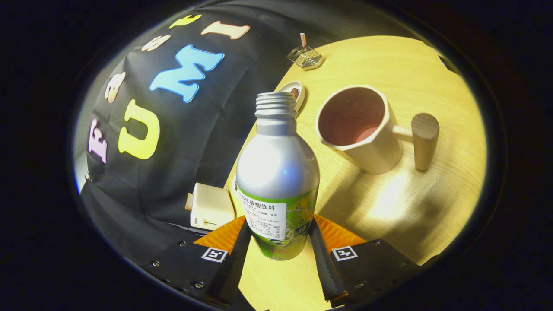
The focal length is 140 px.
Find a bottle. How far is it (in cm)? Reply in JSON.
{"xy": [277, 167], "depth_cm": 8.2}
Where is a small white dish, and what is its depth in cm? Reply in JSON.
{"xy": [294, 84], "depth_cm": 41.3}
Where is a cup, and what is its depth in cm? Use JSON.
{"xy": [357, 128], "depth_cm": 18.1}
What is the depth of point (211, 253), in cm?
6.4
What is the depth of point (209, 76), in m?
0.505
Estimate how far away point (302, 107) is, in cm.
36.2
